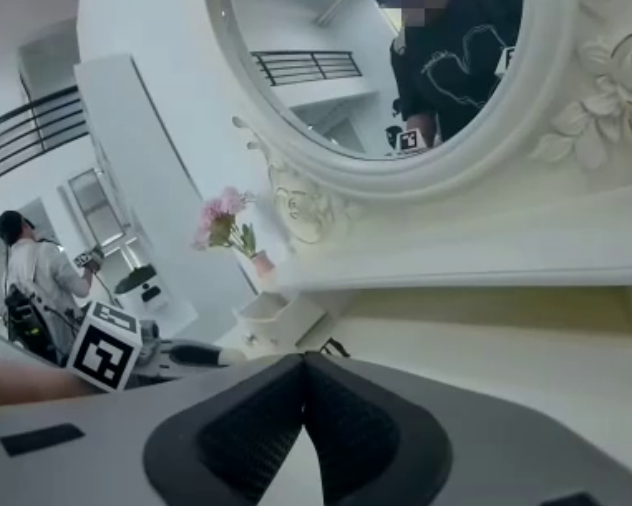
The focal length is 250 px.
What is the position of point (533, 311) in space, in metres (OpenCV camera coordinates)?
(0.233, 0.067, 0.224)

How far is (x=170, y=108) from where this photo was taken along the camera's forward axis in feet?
2.412

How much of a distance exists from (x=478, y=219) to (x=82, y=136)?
3.568 meters

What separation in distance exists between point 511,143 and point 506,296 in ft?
0.576

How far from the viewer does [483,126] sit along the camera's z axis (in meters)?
0.208

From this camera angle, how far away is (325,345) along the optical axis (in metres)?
0.329

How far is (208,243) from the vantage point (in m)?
0.526

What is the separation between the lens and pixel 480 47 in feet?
0.625

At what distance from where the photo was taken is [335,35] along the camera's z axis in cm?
29.6

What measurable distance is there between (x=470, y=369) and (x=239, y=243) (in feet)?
1.689

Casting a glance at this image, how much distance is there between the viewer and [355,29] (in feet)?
0.896

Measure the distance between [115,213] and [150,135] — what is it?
39.17 inches

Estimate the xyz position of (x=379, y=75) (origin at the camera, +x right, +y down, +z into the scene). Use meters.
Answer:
(0.090, -0.243, 0.295)

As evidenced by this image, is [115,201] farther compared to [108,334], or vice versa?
[115,201]

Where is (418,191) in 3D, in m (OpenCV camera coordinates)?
(0.130, -0.075, 0.299)

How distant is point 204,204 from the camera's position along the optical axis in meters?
0.526

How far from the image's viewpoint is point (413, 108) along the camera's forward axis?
287 mm

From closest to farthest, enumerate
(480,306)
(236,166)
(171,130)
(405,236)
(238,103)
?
(480,306), (405,236), (238,103), (236,166), (171,130)

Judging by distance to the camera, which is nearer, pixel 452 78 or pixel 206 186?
pixel 452 78

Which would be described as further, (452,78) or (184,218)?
(184,218)

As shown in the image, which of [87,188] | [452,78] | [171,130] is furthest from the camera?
[87,188]

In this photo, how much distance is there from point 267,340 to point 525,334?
33.7cm
